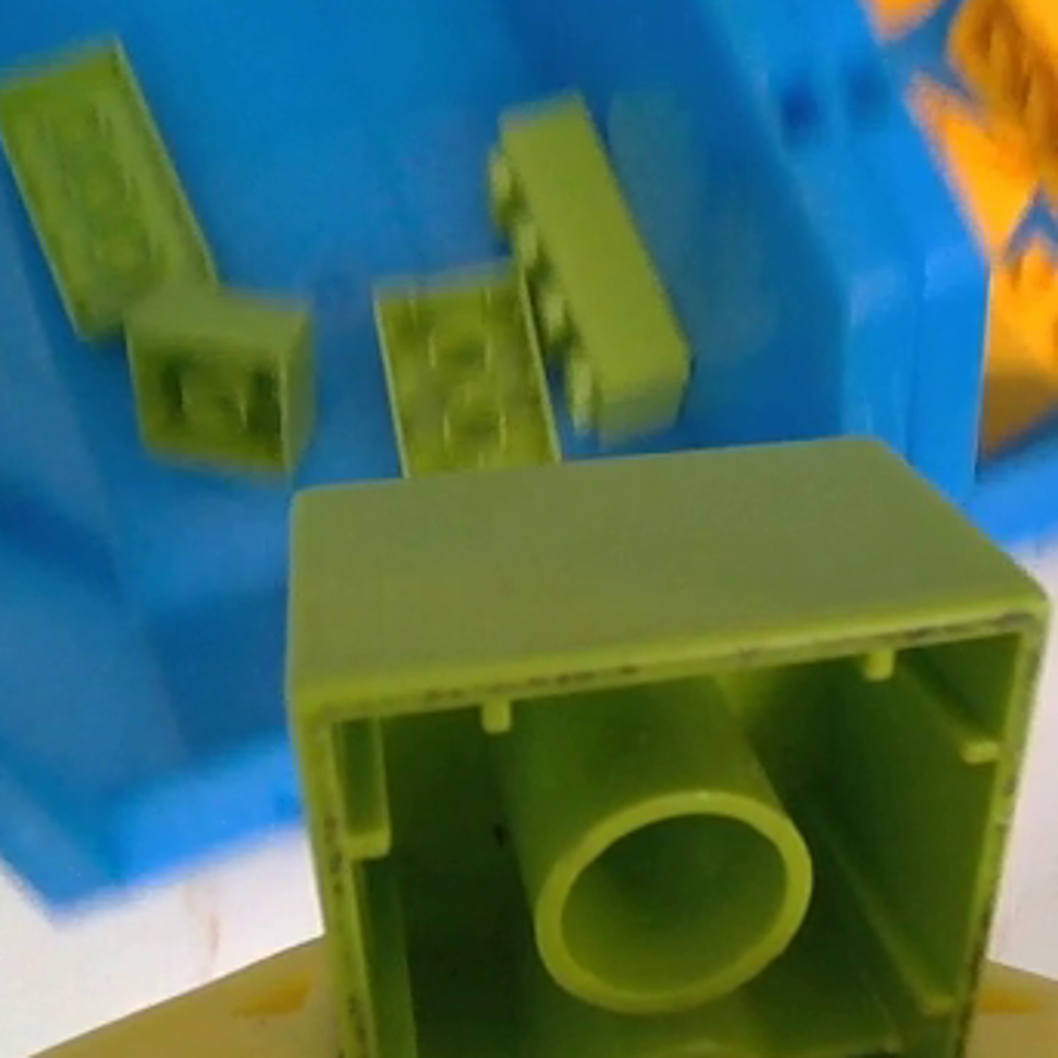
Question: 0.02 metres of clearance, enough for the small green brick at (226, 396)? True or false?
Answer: false

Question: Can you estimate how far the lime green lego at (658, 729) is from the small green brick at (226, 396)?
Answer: 0.20 metres

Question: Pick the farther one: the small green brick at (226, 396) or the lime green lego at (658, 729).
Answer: the small green brick

